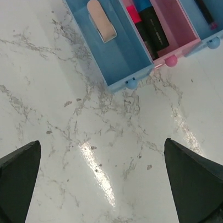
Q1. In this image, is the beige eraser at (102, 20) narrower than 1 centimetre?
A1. no

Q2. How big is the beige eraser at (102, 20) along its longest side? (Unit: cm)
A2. 7.0 centimetres

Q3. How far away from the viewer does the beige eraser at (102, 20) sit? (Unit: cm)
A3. 34.8 centimetres

